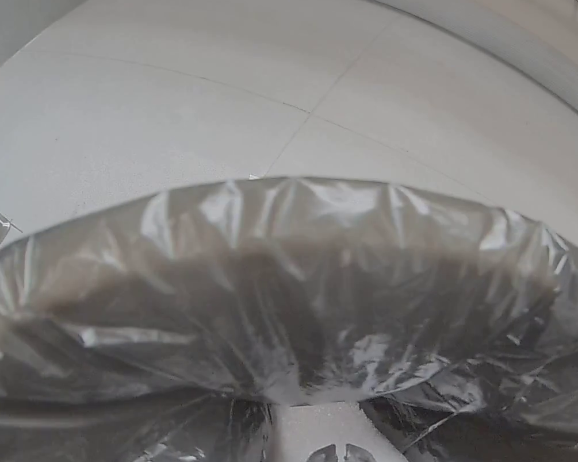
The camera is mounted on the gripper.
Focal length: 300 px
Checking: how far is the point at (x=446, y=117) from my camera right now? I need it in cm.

About 42.4 cm.

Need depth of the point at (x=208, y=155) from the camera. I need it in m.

Estimated at 0.365 m.

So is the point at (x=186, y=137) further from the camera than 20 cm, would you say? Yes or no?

yes

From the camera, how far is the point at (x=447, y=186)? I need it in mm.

356 mm.

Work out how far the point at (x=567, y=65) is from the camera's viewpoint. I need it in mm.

The point at (x=567, y=65) sits about 439 mm away.

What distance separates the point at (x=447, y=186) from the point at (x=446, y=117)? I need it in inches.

Best guess: 5.7 in.

